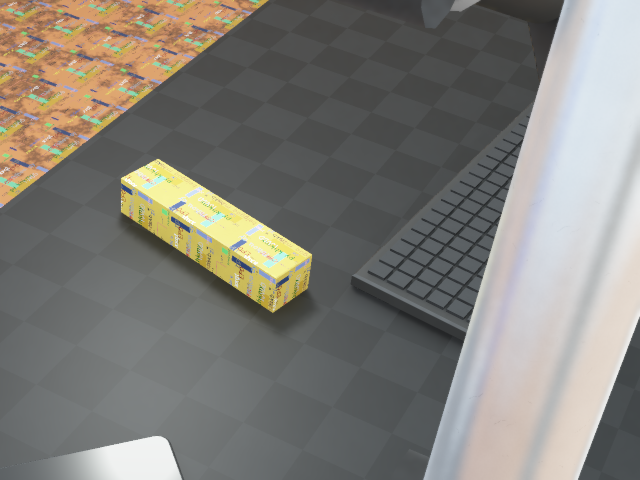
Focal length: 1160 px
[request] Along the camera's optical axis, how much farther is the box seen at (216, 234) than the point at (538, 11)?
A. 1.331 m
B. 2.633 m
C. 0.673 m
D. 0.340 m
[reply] D
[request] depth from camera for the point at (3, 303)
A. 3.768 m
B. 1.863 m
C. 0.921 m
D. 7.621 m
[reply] C
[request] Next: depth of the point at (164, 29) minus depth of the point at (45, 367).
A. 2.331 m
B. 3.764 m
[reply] A
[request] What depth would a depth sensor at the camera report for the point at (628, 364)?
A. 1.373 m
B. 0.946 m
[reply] B
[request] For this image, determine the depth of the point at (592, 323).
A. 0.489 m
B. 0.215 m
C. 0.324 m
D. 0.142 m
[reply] A
